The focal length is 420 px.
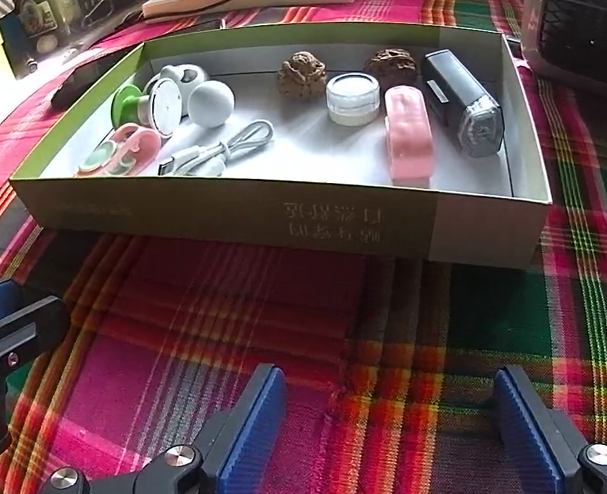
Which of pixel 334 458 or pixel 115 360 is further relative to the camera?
pixel 115 360

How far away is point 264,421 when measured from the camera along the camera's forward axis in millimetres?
97

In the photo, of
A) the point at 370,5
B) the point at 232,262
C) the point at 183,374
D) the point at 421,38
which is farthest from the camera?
the point at 370,5

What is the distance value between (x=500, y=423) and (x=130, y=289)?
143 mm

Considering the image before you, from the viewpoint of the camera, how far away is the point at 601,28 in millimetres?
174

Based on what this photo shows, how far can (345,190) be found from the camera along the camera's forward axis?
128mm

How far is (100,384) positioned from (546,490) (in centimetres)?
14.3

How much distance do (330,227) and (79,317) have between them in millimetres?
111

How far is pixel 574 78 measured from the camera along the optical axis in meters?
0.206

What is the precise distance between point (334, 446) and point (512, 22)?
1.247 feet

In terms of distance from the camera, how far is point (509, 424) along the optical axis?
89 millimetres

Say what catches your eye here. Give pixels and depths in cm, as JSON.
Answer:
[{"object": "shallow green cardboard box", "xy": [281, 219], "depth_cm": 14.6}, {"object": "pink clip case", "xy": [408, 134], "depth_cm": 16.2}, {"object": "white jar", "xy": [353, 98], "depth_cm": 19.5}]

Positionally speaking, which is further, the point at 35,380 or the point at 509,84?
the point at 509,84

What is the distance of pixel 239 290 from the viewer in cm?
15.2

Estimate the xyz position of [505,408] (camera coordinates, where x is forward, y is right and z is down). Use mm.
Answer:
(93, 51, 42)

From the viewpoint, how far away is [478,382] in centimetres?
11.5

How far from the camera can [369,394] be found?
0.392 ft

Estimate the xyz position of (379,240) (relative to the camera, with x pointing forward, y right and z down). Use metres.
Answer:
(0.143, 0.026, -0.002)
